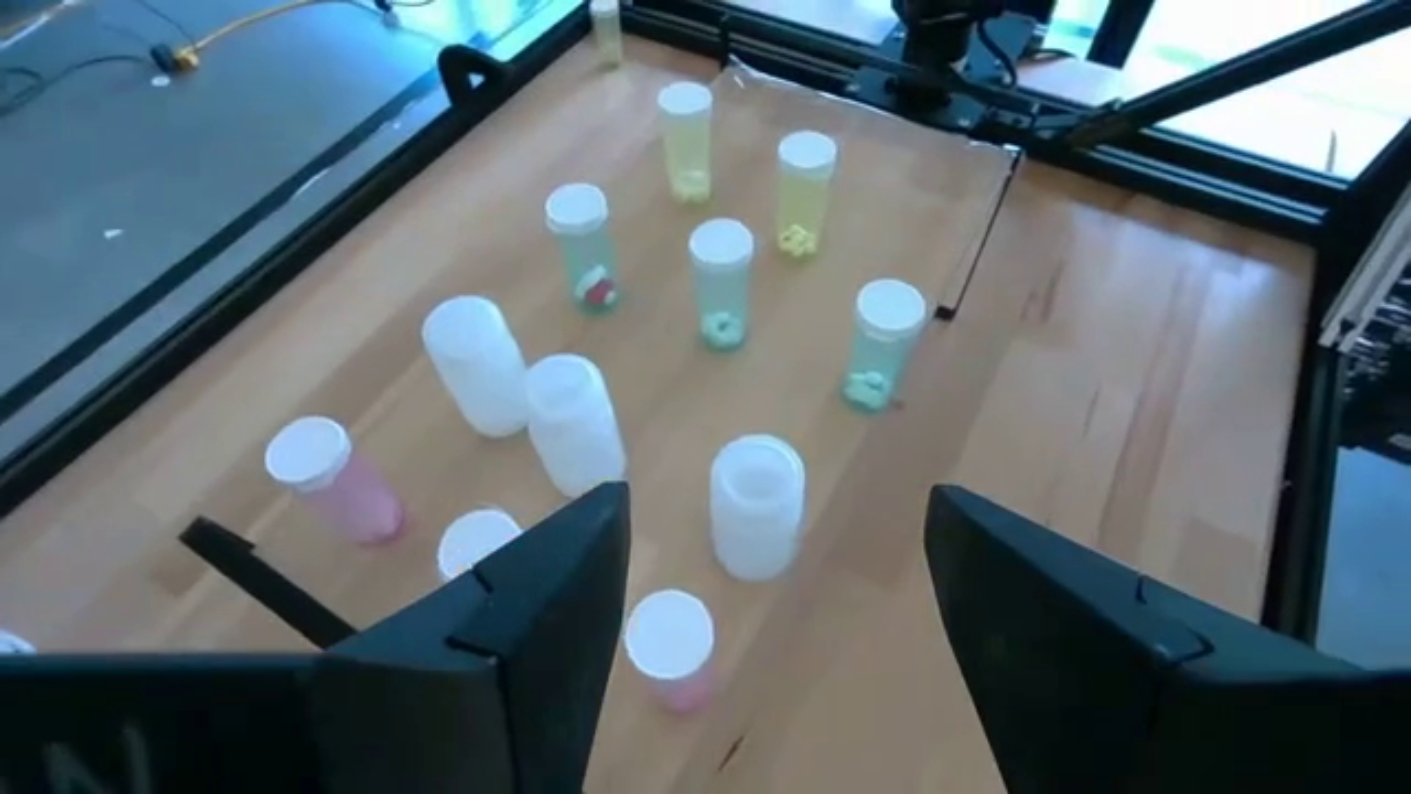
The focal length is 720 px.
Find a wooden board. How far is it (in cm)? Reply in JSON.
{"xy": [1099, 389], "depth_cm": 50.2}
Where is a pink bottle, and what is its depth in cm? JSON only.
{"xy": [316, 466], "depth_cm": 24.3}
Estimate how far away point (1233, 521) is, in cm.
44.7
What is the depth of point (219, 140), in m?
2.06
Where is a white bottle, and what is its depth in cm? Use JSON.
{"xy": [472, 349], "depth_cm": 27.4}
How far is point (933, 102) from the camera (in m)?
0.66
